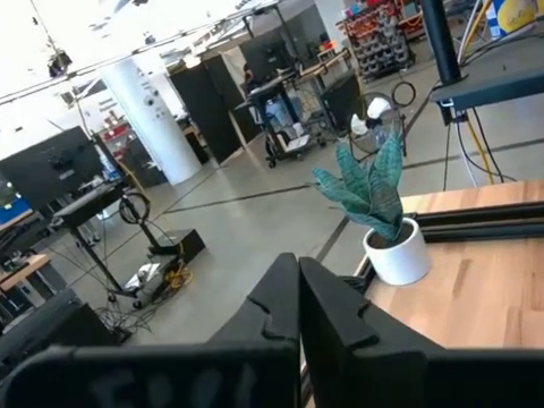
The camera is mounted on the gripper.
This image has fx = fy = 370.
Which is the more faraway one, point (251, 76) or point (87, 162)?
Point (251, 76)

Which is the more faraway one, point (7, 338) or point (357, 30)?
Point (357, 30)

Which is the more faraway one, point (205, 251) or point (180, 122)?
Point (180, 122)

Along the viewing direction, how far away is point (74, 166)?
3.12 meters

